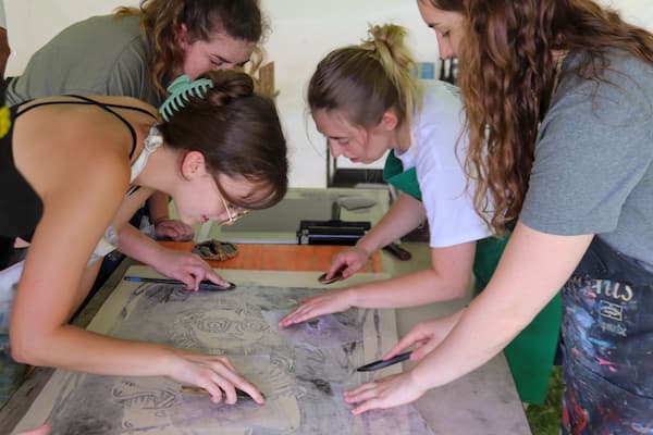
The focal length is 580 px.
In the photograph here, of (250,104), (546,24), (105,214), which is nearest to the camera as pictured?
(546,24)

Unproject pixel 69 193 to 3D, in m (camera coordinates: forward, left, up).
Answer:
(0.90, 0.40, 0.04)

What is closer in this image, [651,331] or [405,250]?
[651,331]

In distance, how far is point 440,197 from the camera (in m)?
1.19

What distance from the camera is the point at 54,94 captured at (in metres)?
1.56

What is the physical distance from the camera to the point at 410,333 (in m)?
1.14

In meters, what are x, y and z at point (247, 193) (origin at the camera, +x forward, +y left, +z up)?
(1.15, 0.16, 0.05)

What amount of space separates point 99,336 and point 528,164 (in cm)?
77

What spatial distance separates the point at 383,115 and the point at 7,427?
3.01 ft

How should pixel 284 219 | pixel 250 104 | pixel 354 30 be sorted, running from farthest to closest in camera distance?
pixel 354 30, pixel 284 219, pixel 250 104

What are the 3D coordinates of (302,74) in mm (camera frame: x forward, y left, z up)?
(3602, 151, 882)

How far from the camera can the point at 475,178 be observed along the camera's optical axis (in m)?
1.05

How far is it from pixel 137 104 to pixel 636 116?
94cm

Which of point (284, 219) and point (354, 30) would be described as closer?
point (284, 219)

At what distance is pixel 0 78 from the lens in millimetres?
1062

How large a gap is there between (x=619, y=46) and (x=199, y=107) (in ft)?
2.36

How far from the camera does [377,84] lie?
1.26 m

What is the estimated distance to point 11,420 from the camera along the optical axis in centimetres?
95

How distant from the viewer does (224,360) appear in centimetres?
104

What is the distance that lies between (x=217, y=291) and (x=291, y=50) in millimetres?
2472

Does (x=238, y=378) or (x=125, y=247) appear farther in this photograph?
(x=125, y=247)

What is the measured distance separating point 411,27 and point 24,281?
9.65ft

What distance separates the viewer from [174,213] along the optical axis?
1926 millimetres
